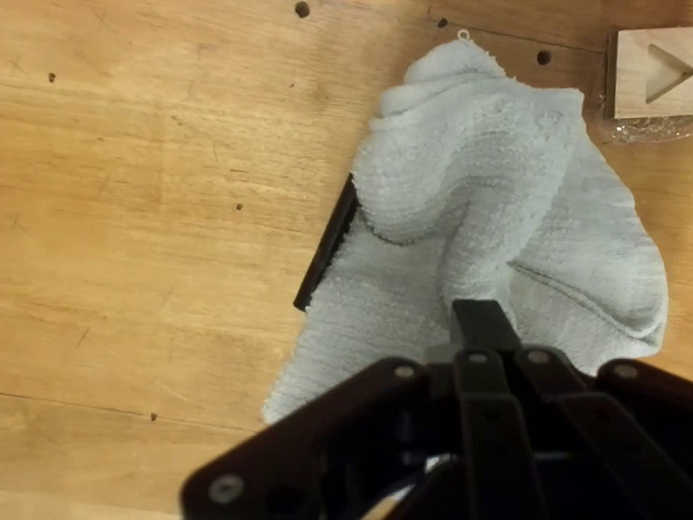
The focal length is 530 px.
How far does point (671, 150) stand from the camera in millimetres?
345

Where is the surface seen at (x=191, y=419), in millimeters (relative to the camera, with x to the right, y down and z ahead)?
(-114, 118, 399)

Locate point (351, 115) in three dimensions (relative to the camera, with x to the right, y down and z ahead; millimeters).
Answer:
(3, -96, 352)

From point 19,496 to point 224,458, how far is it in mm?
420

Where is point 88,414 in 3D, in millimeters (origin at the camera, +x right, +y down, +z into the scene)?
(-189, 114, 402)

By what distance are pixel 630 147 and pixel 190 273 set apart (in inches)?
12.36

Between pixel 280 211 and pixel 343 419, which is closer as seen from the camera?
pixel 343 419

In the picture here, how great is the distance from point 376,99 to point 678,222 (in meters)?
0.225

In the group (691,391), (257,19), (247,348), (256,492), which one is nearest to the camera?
(256,492)

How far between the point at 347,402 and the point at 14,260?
35.8 cm

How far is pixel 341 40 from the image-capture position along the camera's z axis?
1.126 ft

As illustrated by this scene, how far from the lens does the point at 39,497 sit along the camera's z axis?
0.417 meters

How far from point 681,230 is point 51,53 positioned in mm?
437

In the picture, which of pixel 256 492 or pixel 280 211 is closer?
pixel 256 492

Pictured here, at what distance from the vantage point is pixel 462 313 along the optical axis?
15.4cm

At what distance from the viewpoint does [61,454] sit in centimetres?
40.9

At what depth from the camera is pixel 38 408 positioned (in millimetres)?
403

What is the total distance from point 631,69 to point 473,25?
102mm

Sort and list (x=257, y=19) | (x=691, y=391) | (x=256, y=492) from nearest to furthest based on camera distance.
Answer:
(x=256, y=492)
(x=691, y=391)
(x=257, y=19)

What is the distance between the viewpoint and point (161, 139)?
14.23 inches

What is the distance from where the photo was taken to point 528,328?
0.181m

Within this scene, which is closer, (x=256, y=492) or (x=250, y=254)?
(x=256, y=492)

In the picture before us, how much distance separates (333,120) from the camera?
1.159 ft
